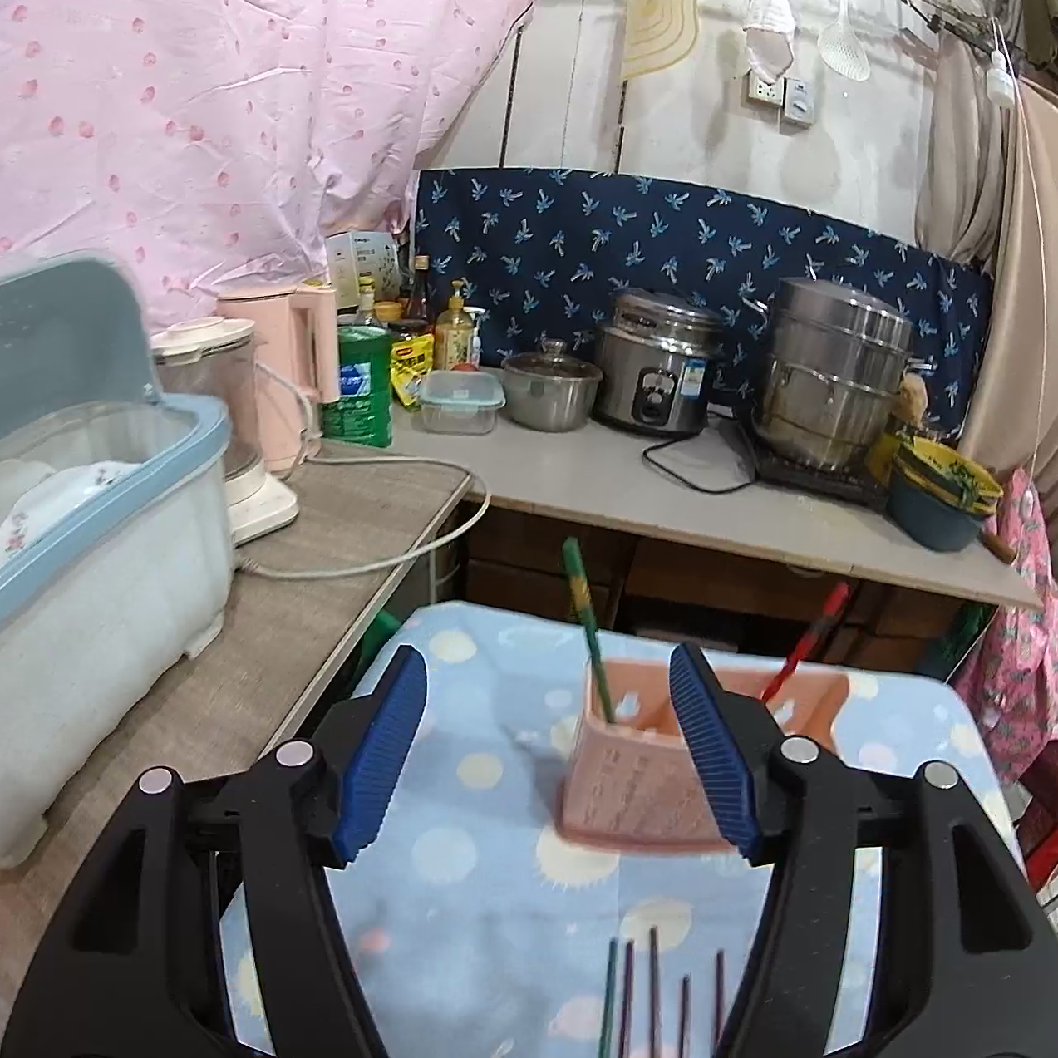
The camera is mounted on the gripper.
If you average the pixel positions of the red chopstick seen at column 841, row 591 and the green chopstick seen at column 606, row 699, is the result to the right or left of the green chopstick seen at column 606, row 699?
right
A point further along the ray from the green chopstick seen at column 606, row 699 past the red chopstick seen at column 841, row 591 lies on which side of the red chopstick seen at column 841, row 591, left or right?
right
